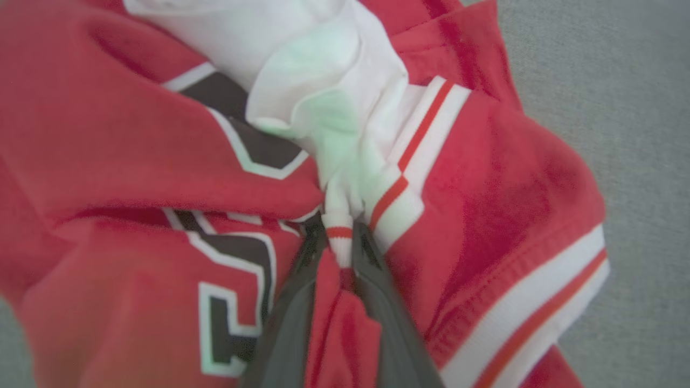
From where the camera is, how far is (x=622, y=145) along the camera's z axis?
13.0cm

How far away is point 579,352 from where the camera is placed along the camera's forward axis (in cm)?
11.1

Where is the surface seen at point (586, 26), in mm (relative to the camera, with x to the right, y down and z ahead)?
(138, -90, 143)

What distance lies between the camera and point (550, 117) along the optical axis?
0.418ft

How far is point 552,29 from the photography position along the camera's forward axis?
139mm

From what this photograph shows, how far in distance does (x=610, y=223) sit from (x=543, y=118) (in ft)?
0.196

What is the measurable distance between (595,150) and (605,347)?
0.093 metres

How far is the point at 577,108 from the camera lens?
130mm

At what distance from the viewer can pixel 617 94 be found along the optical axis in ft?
0.444

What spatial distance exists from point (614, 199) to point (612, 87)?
0.205 ft

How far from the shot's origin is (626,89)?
0.449 ft

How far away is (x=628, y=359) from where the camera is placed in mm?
113

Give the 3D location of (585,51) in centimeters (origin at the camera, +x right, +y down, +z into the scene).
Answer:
(13.2, -7.3, 13.9)

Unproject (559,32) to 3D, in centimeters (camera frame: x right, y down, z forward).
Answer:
(11.8, -8.3, 13.9)

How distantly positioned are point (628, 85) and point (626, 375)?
0.148 metres

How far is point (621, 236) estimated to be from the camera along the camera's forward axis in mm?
121

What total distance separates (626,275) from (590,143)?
6.6 cm

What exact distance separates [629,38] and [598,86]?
5.0cm
